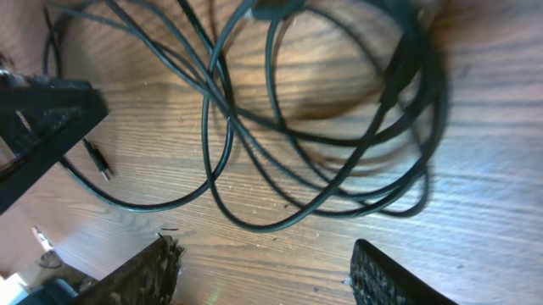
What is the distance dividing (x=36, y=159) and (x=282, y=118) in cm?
13.3

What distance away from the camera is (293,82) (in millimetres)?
155

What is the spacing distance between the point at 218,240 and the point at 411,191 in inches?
7.74

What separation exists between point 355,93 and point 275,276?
0.196 metres

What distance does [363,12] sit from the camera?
12.2 centimetres

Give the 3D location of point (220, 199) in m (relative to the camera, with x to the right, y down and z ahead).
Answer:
(-0.042, 0.042, 0.239)

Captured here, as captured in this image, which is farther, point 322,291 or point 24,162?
point 322,291

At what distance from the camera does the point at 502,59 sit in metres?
0.106

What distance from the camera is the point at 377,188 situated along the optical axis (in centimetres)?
16.2

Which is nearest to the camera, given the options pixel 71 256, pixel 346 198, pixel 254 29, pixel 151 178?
pixel 254 29

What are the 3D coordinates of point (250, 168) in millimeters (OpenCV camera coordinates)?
(-14, 13, 206)

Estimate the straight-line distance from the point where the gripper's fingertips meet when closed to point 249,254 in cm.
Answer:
18.5

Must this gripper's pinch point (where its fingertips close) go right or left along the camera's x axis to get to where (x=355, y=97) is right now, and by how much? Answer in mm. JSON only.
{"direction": "right", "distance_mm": 45}

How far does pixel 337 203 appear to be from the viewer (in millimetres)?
182

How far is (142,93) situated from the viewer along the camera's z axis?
0.743 feet

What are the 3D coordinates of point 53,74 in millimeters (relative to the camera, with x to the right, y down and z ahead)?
(-222, -80, 281)

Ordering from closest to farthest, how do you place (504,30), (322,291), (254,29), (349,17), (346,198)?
(504,30) < (349,17) < (254,29) < (346,198) < (322,291)

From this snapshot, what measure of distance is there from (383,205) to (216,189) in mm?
132

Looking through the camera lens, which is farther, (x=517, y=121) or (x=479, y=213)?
(x=479, y=213)

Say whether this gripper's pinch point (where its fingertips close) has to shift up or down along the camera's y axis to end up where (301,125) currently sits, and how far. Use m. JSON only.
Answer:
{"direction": "up", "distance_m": 0.050}

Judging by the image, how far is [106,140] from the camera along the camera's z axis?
295 millimetres

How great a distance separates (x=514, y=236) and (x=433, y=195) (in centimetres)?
4.1

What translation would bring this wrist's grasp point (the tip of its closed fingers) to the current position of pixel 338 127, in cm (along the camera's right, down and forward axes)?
(3.9, -4.8, 6.0)

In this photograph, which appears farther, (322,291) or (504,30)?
(322,291)

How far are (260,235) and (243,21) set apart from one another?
6.73 inches

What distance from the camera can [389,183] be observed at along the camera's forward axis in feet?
0.512

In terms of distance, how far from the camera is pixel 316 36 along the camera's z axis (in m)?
0.137
